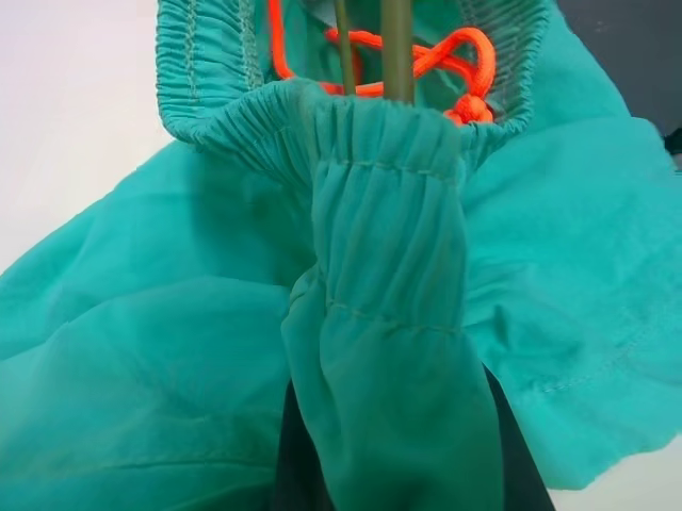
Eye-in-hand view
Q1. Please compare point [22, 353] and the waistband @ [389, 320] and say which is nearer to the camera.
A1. The waistband @ [389, 320]

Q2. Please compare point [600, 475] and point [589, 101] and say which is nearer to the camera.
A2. Point [600, 475]

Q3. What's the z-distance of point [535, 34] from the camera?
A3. About 10.1 centimeters

